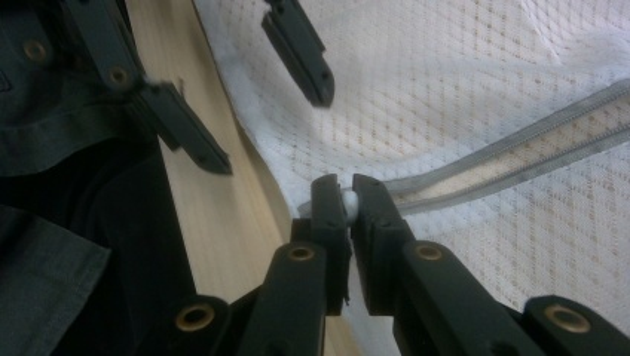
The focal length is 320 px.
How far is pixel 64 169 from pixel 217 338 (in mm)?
227

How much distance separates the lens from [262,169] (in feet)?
0.519

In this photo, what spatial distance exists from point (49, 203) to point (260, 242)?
15.7 cm

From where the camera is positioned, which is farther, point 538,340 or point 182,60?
point 182,60

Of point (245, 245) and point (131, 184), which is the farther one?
point (131, 184)

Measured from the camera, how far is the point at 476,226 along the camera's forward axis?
0.140 metres

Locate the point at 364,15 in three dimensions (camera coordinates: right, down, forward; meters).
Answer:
(0.028, -0.089, 0.176)

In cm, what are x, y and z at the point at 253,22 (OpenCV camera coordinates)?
(-3.5, -8.8, 18.3)

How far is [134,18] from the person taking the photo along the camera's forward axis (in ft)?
0.635

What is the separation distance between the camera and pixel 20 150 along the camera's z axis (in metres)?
0.197

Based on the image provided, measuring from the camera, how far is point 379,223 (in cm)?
7.6

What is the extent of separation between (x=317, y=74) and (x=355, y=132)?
35 mm

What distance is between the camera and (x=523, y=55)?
0.160 metres

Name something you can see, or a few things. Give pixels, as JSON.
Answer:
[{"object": "white mesh laundry bag", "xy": [474, 89]}]

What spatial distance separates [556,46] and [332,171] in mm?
129

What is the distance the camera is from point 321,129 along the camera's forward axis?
6.37 inches

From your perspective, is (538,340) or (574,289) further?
(574,289)

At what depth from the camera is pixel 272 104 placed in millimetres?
167
